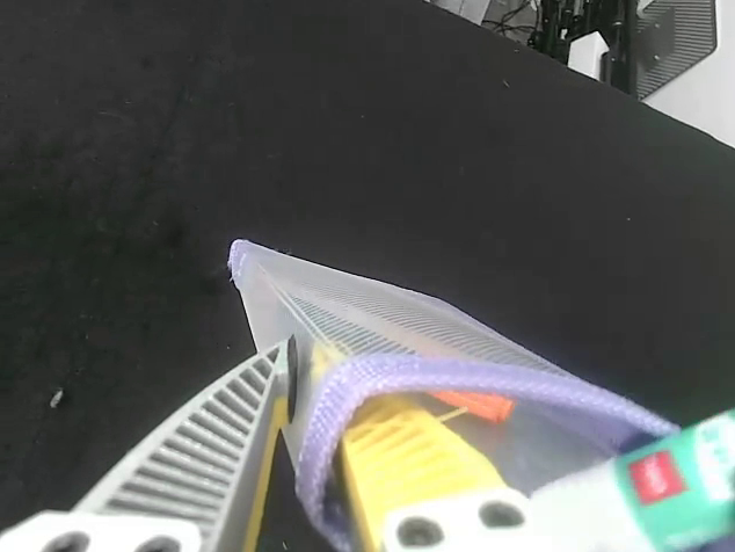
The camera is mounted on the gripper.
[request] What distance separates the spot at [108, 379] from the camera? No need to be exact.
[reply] Somewhere near 0.26 m.
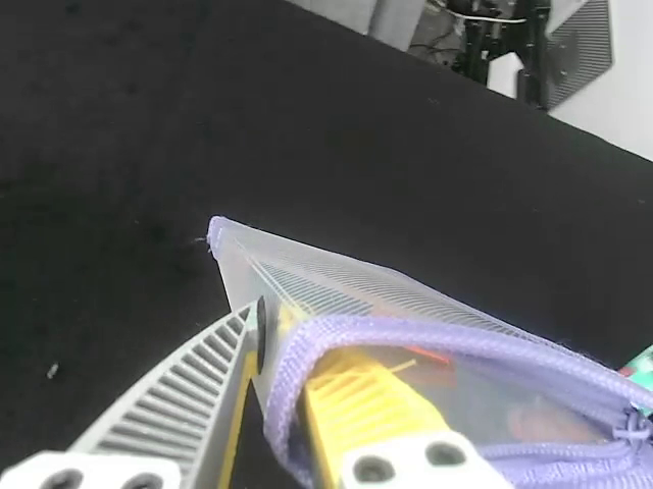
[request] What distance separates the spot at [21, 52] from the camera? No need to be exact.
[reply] Somewhere near 0.32 m.
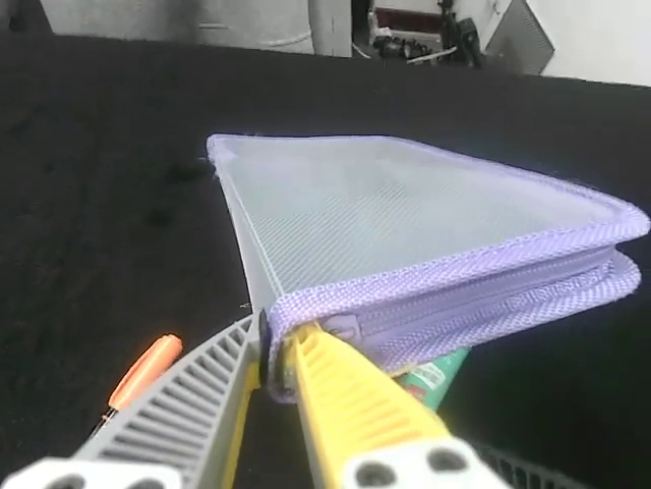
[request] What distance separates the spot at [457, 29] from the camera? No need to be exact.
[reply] Somewhere near 1.40 m.
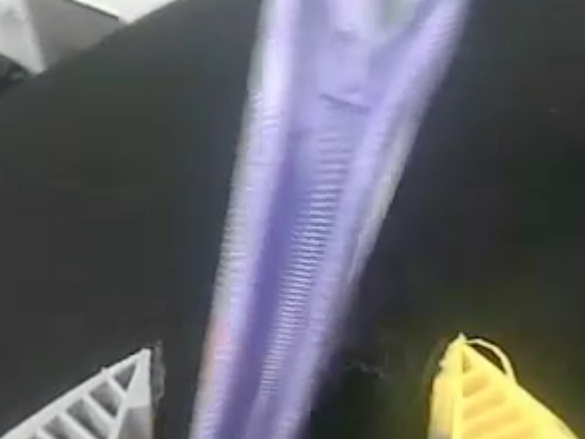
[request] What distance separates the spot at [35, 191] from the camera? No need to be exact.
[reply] Somewhere near 0.48 m.
